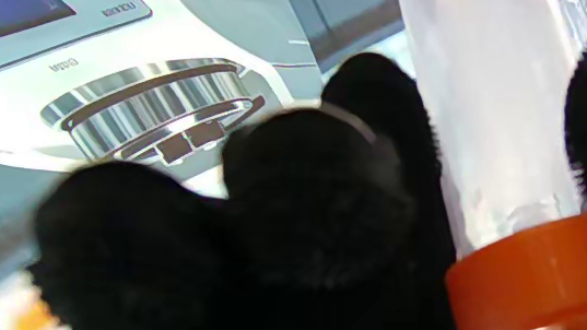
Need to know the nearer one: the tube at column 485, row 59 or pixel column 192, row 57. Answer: The tube at column 485, row 59
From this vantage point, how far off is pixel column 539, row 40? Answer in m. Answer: 0.106 meters
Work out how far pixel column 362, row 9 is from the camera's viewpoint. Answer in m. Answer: 1.294 meters
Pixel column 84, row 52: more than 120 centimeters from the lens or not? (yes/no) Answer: No
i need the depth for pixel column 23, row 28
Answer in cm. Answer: 73.7 centimeters
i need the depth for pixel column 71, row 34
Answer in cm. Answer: 77.6 centimeters
